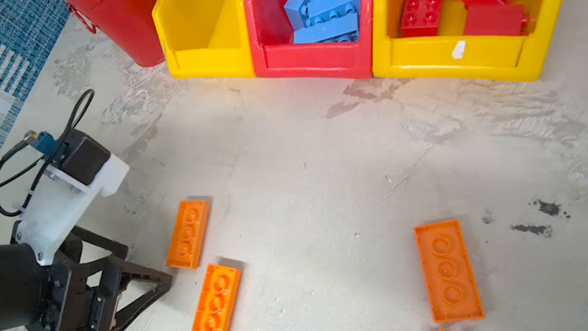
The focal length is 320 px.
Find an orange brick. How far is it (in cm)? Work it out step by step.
Position in the image: (455, 300)
Edge pixels: (425, 278), (471, 267)
Span in pixels = √((471 − 425)² + (278 − 267)²) = 47 px
True span ≈ 3.2 cm
Distance from the camera = focal length × true span / span in pixels = 320 × 3.2 / 47 = 21.8 cm
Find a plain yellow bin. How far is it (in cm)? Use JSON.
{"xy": [509, 58], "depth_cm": 23.3}
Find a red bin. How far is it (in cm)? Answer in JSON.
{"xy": [273, 32], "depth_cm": 32.8}
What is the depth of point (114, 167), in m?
0.26
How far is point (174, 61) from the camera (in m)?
0.37
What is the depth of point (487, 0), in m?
0.26
